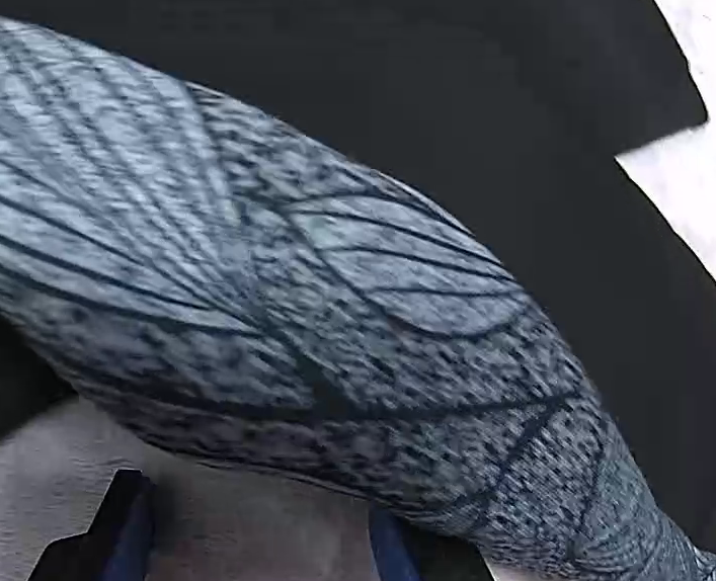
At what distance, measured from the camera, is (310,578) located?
129 millimetres

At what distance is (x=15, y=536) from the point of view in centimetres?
10.1

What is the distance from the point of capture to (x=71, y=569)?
0.079 meters

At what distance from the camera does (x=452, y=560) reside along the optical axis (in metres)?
0.093

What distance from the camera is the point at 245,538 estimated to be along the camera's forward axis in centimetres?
12.3

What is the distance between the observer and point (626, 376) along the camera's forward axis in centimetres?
18.3

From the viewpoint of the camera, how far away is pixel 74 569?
79mm

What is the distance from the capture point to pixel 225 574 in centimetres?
12.0

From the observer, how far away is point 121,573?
86 millimetres
